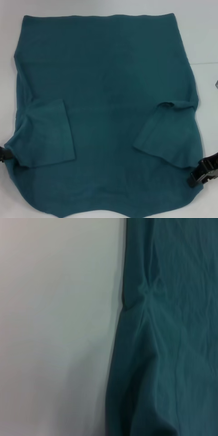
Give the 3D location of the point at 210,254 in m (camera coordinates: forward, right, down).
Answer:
(0.541, 0.199, -0.142)

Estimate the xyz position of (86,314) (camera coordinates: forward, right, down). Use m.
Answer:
(0.220, -0.018, -0.010)

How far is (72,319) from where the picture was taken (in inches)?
8.13

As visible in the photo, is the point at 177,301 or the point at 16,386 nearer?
the point at 16,386

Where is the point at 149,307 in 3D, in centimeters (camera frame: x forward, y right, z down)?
(26.2, 3.8, -1.8)

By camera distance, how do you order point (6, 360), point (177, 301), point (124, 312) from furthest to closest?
point (177, 301) > point (124, 312) > point (6, 360)

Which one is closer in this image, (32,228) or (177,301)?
(32,228)

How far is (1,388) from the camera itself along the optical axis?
0.15 metres

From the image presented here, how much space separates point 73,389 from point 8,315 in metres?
0.07

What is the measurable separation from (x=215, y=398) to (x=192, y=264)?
214 mm

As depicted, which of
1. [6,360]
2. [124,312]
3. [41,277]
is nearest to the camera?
[6,360]

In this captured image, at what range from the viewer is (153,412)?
217 mm

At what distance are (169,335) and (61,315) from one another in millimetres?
155

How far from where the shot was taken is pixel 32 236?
0.634ft

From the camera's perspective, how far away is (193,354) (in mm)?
369

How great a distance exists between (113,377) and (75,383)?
43 millimetres

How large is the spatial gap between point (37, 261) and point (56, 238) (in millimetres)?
31

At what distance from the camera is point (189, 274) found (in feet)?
1.41

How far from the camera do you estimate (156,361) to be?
245 millimetres

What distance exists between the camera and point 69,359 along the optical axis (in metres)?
0.20

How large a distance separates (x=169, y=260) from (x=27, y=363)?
0.27 metres

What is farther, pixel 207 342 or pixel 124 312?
pixel 207 342

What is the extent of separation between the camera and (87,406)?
0.20 m
